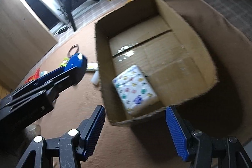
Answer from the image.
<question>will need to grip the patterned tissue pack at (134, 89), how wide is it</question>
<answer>5.5cm or so.</answer>
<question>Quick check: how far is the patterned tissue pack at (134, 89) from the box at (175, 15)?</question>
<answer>~15.9cm</answer>
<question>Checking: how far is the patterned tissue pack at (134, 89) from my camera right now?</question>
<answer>Depth: 20.7cm.</answer>
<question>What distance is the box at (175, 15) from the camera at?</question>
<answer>21.6cm from the camera.</answer>
